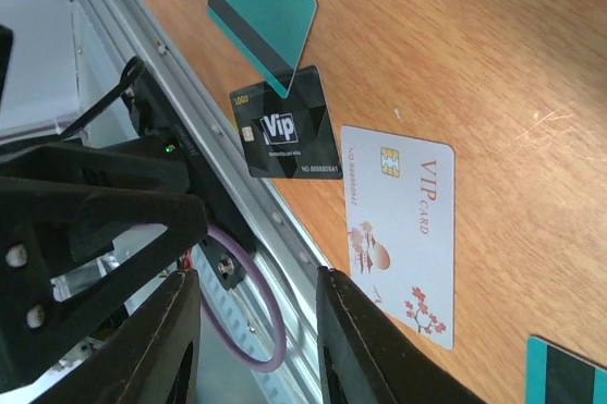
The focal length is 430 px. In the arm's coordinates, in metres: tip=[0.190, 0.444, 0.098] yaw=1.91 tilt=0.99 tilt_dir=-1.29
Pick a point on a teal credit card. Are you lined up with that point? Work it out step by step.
Teal credit card: at (259, 7)
Spot straight below the gripper: (481, 186)
Gap right in the image ≈ -0.123 m
Gap up in the image ≈ 0.047 m
Image right, in the arm's axes = (cos(yaw), sin(yaw)) = (cos(1.91), sin(1.91)) = (-0.333, 0.943)
Image up, in the arm's axes = (-sin(yaw), cos(yaw)) = (-0.943, -0.333)
Move = gap right × image right + gap up × image up = -0.123 × (-0.333, 0.943) + 0.047 × (-0.943, -0.333) = (-0.003, -0.132) m
New position = tip + move = (0.190, 0.444) + (-0.003, -0.132) = (0.187, 0.312) m
Length of the move = √((-0.003)² + (-0.132)²) = 0.132 m
Lined up (within 0.02 m)? 0.132 ≥ 0.02, so no
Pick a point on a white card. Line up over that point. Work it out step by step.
White card: at (400, 176)
Spot straight below the gripper: (481, 186)
Gap right in the image ≈ -0.032 m
Gap up in the image ≈ -0.010 m, after correcting for the viewing angle (in raw pixels, the point is above the landing spot)
Image right, in the arm's axes = (cos(yaw), sin(yaw)) = (cos(1.91), sin(1.91)) = (-0.333, 0.943)
Image up, in the arm's axes = (-sin(yaw), cos(yaw)) = (-0.943, -0.333)
Move = gap right × image right + gap up × image up = -0.032 × (-0.333, 0.943) + (-0.010) × (-0.943, -0.333) = (0.020, -0.027) m
New position = tip + move = (0.190, 0.444) + (0.020, -0.027) = (0.210, 0.417) m
Length of the move = √(0.020² + (-0.027)²) = 0.034 m
Lined up to begin with (within 0.02 m)? 0.034 ≥ 0.02, so no
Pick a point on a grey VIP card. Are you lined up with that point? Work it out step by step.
Grey VIP card: at (286, 133)
Spot straight below the gripper: (481, 186)
Gap right in the image ≈ -0.103 m
Gap up in the image ≈ -0.016 m, after correcting for the viewing angle (in raw pixels, the point is above the landing spot)
Image right, in the arm's axes = (cos(yaw), sin(yaw)) = (cos(1.91), sin(1.91)) = (-0.333, 0.943)
Image up, in the arm's axes = (-sin(yaw), cos(yaw)) = (-0.943, -0.333)
Move = gap right × image right + gap up × image up = -0.103 × (-0.333, 0.943) + (-0.016) × (-0.943, -0.333) = (0.049, -0.092) m
New position = tip + move = (0.190, 0.444) + (0.049, -0.092) = (0.239, 0.352) m
Length of the move = √(0.049² + (-0.092)²) = 0.104 m
Lined up (within 0.02 m)? 0.104 ≥ 0.02, so no
